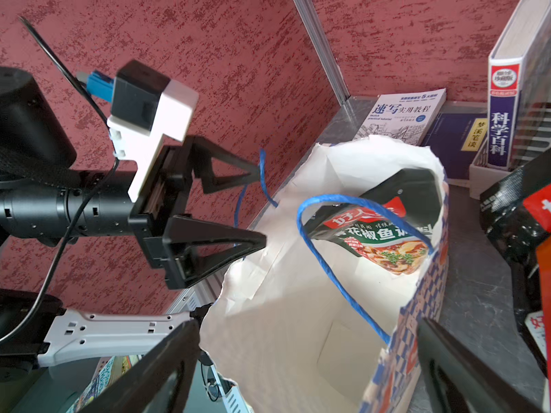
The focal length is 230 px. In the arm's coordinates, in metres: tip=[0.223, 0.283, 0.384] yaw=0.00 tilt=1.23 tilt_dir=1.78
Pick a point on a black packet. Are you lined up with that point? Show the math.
Black packet: at (345, 224)
Where the gripper would land, going straight down: (385, 372)
Gap right in the image: about -0.035 m
Gap up in the image: about 0.177 m
Image right, in the arm's axes = (cos(yaw), sin(yaw)) = (cos(0.00), sin(0.00)) = (1.000, 0.000)
Image up, in the arm's axes = (-sin(yaw), cos(yaw)) = (0.000, 1.000)
Move = gap right * image right + gap up * image up = -0.035 * (1.000, 0.000) + 0.177 * (0.000, 1.000) = (-0.035, 0.177) m
New position = tip + move = (0.223, 0.283) + (-0.035, 0.177) = (0.188, 0.460) m
Distance to move = sqrt((-0.035)^2 + 0.177^2) = 0.180 m
Lined up (within 0.02 m)? 0.180 >= 0.02, so no
